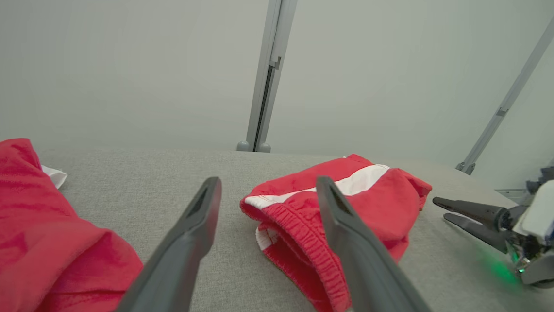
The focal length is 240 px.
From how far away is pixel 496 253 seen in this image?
295mm

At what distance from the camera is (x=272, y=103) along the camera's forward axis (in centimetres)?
72.5

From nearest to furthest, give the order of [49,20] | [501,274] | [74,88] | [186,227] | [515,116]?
[186,227]
[501,274]
[49,20]
[74,88]
[515,116]

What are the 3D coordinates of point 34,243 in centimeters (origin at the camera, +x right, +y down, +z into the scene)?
(-14.4, 5.1, 13.0)

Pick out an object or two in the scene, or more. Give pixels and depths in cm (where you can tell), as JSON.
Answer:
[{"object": "metal post", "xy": [264, 62], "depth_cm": 66.5}, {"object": "shirt", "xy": [22, 224]}]

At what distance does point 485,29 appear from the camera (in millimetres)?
796

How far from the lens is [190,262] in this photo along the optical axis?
67 mm

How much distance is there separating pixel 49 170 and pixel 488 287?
489 mm

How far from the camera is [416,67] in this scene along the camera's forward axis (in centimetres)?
79.7

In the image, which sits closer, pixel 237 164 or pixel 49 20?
pixel 237 164

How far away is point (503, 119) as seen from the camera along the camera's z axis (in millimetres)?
1006

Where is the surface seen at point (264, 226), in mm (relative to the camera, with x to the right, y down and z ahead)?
(-11, 68, 226)

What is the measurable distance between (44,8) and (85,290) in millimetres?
648

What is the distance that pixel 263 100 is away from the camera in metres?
0.724

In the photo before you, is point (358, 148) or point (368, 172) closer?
point (368, 172)

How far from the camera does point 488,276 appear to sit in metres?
0.256

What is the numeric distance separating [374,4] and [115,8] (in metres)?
0.649

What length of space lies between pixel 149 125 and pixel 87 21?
263mm
